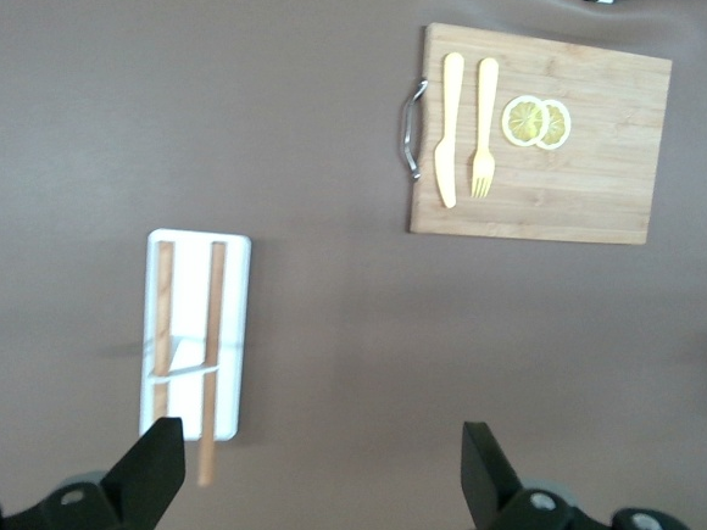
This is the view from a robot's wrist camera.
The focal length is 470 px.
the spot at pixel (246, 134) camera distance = 52 cm
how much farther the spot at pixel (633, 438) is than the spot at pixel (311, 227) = 14 cm
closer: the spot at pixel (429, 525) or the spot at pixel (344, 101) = the spot at pixel (344, 101)
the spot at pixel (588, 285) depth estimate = 64 cm
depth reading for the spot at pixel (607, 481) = 69 cm
